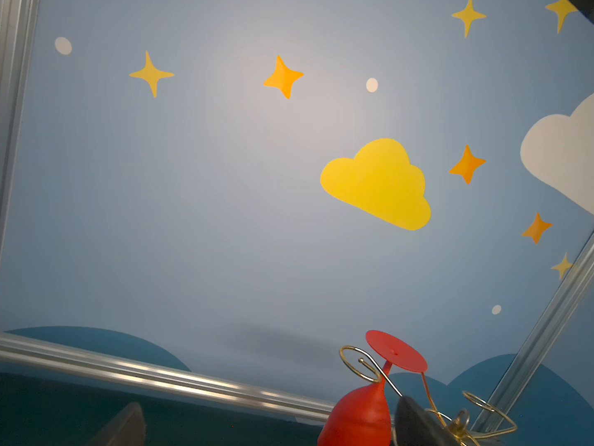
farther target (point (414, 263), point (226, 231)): point (414, 263)
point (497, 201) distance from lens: 63.8 centimetres
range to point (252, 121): 46.1 centimetres
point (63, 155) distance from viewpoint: 38.8 centimetres
